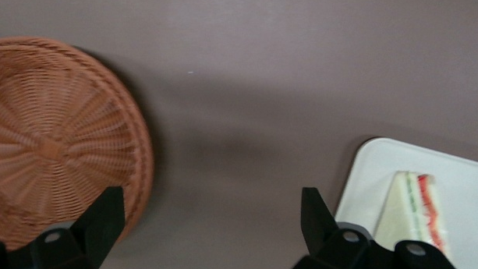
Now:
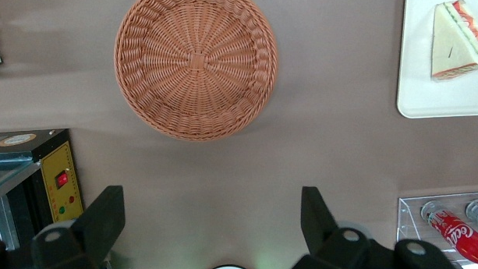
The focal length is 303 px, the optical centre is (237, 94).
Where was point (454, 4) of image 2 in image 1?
[420, 179]
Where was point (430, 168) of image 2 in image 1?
out of view
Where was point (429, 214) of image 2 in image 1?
out of view
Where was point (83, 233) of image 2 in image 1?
on the gripper
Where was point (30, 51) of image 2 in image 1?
out of view
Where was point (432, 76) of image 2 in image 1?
hidden
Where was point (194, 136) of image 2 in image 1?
hidden
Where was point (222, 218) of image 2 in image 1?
out of view
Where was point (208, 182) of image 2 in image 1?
out of view
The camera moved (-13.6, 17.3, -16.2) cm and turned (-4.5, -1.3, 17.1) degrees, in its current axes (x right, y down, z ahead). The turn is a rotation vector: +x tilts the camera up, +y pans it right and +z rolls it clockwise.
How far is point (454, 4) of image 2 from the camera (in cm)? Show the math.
Same point in image 1: (420, 179)
Lens distortion: small
Without the rotation = (420, 179) rotated by (4.5, 1.3, -17.1) degrees = (441, 97)
Parallax in y = 97 - 4 = 93 px
Pixels from centre = 97 - 94 = 3 px
Depth = (focal length * move down - pixels from centre * move ahead) / parallax = (303 * 17.3 - 3 * (-16.2)) / 93 = (5241.9 - (-48.6)) / 93 = 5290.5 / 93 = 56.9 cm
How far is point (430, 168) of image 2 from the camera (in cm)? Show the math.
Same point in image 1: out of view, so can't triangulate
Depth by eye: about 64.9 cm
